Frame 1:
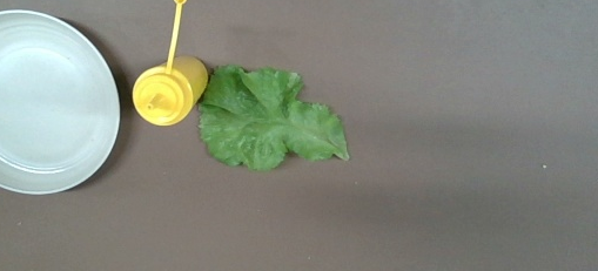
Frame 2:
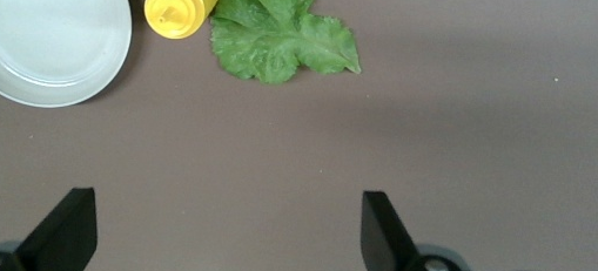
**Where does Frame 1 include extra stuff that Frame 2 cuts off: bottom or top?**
top

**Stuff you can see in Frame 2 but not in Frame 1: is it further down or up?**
down

